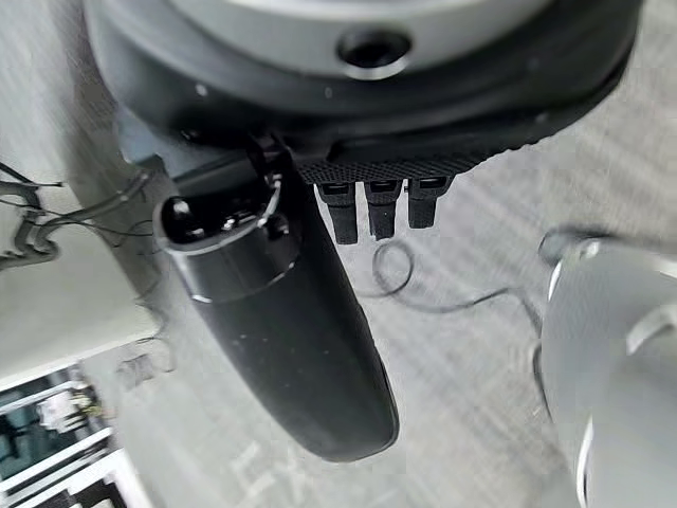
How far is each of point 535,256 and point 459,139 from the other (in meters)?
0.560

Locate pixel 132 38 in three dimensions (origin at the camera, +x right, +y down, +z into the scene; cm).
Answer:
(-3.8, -4.2, 5.9)

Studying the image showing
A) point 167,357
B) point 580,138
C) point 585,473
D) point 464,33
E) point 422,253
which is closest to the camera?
point 464,33

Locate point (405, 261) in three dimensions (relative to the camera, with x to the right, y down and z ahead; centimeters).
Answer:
(14.3, -0.5, 66.7)

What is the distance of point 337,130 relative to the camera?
0.207ft

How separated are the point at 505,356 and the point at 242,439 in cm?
102.4

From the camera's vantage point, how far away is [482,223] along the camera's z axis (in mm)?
567

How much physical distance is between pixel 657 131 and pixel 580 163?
9.2 cm

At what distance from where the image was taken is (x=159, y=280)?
132.2cm

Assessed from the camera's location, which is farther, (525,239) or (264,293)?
(525,239)

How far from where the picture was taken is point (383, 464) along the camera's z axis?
2.692 feet

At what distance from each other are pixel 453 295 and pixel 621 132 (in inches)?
13.79

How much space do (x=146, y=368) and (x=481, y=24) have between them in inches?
75.65

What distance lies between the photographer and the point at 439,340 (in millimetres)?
661

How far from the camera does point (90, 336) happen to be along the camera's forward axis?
1279 millimetres

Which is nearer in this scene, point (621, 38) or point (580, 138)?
point (621, 38)

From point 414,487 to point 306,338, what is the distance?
84.5 centimetres

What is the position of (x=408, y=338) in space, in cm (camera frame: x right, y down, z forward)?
(15.7, 16.2, 70.1)

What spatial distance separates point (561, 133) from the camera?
18.93 inches

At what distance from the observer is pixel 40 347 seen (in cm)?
117.5

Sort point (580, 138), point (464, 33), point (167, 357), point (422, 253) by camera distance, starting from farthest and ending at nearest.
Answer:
point (167, 357) → point (422, 253) → point (580, 138) → point (464, 33)

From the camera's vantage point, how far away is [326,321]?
0.458 feet

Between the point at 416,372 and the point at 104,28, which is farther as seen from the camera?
the point at 416,372
